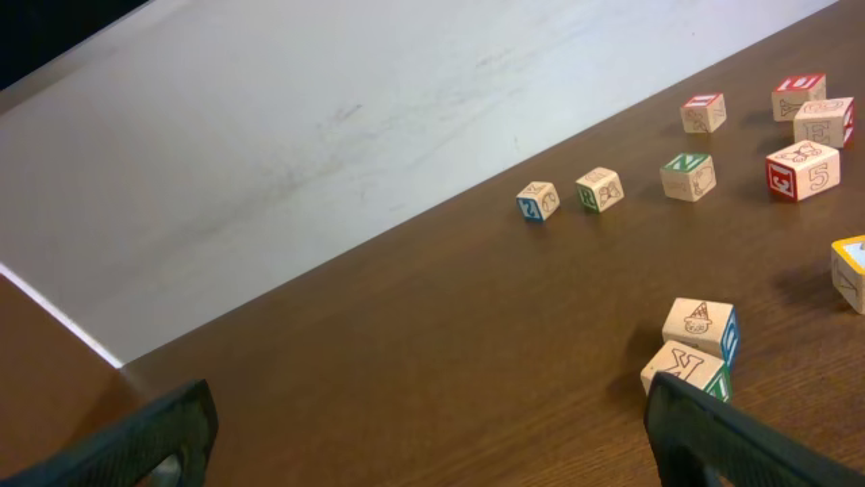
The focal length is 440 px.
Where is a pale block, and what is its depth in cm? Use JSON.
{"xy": [803, 168], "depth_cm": 31.5}
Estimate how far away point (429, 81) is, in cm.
56.0
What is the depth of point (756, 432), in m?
0.069
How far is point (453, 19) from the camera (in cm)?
53.1
